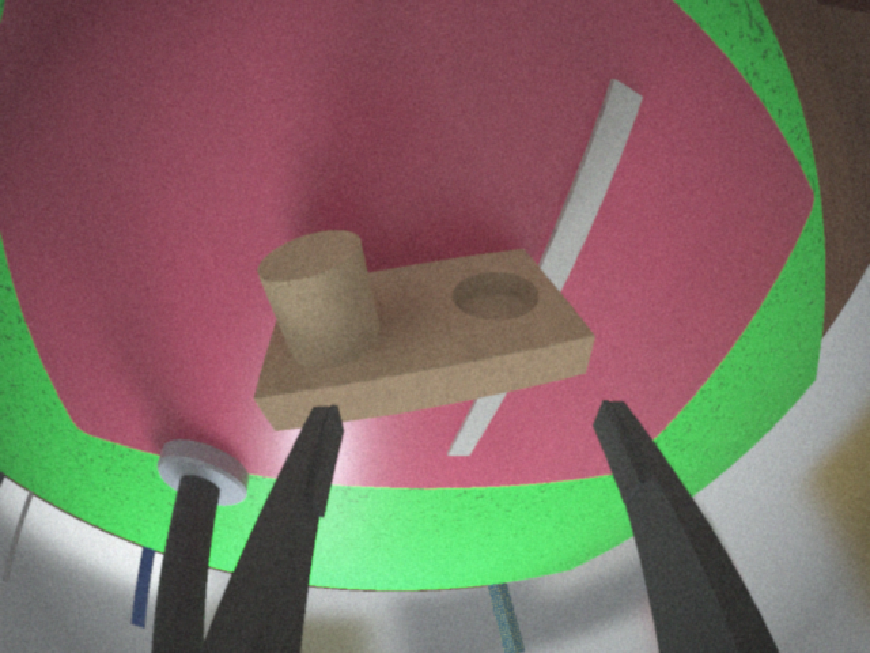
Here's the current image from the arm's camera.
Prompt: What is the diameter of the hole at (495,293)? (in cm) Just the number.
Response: 4

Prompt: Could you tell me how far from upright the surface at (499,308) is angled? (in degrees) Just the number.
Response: 0

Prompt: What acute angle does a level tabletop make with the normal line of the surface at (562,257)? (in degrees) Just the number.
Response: 90

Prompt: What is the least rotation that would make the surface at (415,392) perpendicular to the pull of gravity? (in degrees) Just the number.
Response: 0

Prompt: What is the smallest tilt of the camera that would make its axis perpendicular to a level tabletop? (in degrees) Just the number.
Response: 38

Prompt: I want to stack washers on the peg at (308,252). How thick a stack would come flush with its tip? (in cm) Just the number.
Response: 4

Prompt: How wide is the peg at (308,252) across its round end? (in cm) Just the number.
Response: 4

